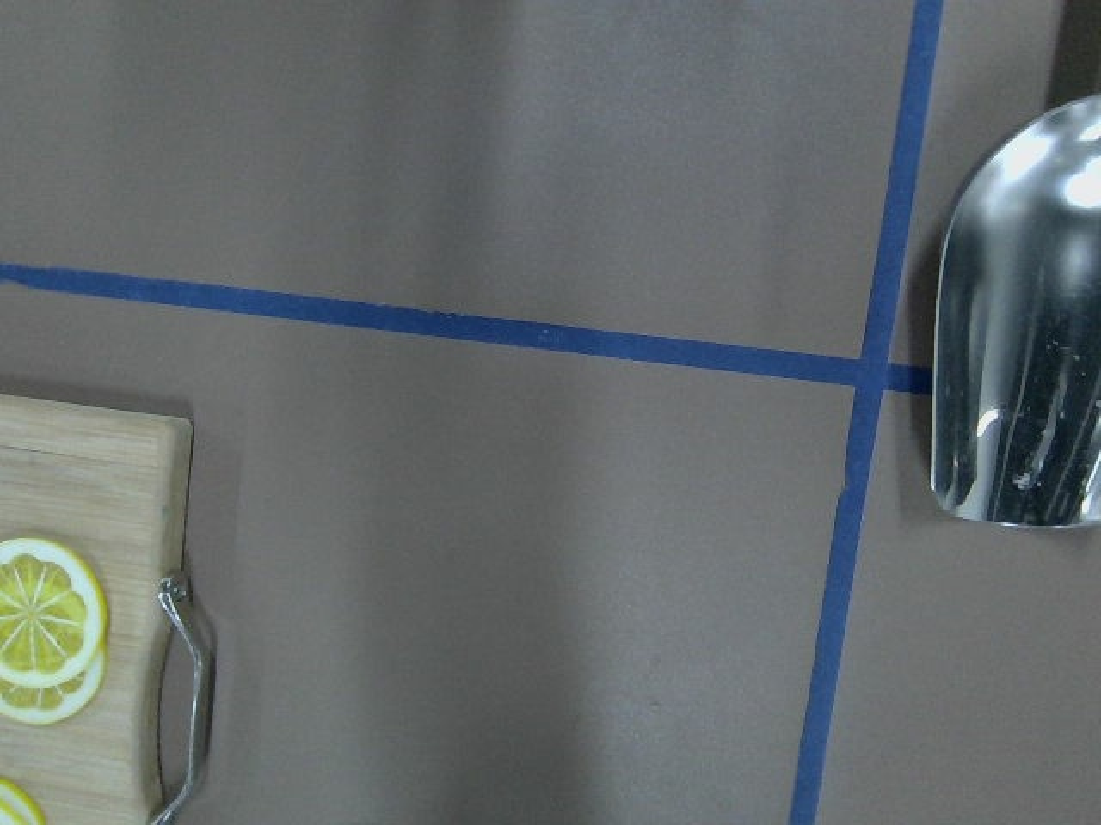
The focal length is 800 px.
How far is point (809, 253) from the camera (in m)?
0.289
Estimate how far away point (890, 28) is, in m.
0.281
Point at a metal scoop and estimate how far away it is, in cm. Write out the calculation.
Pixel: (1024, 344)
Edges: (1014, 134), (1014, 525)
Size in pixels = 525 - 134 = 391 px
Real size ≈ 13.3 cm
Distance = focal length × real size / size in pixels = 800 × 13.3 / 391 = 27.2 cm
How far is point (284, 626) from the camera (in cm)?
31.9
